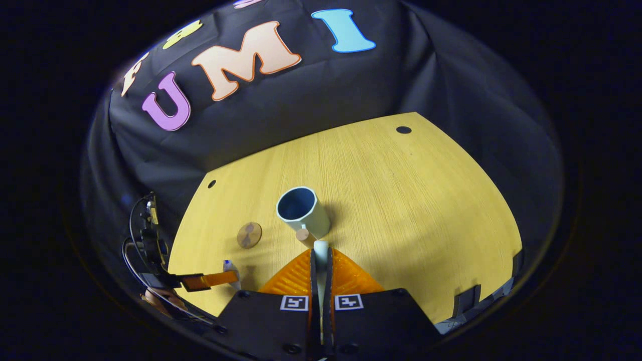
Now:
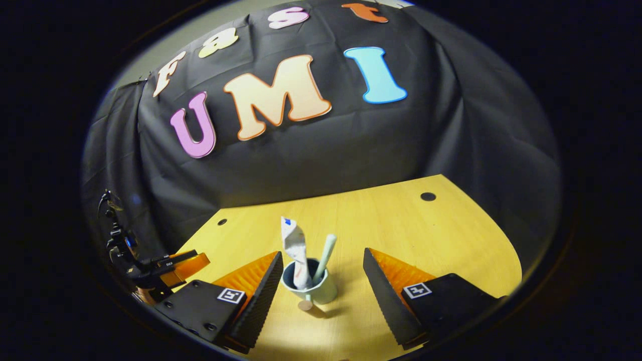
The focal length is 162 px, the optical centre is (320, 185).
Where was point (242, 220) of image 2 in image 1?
[230, 177]
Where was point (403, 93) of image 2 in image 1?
[372, 44]
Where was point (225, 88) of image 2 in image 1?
[193, 62]
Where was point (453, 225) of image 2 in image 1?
[429, 156]
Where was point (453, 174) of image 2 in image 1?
[428, 113]
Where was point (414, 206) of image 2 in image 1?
[391, 138]
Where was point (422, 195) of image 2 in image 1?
[398, 129]
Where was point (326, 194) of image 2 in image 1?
[306, 136]
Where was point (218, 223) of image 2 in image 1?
[209, 186]
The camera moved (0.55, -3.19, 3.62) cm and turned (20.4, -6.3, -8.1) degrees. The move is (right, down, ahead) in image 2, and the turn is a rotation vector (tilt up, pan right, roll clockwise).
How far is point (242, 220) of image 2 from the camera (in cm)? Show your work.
Match in image 1: (230, 177)
Lens distortion: too large to triangulate
Estimated depth ≈ 60.0 cm
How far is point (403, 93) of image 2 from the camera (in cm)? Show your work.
Match in image 1: (372, 44)
Lens distortion: too large to triangulate
Estimated depth ≈ 43.7 cm
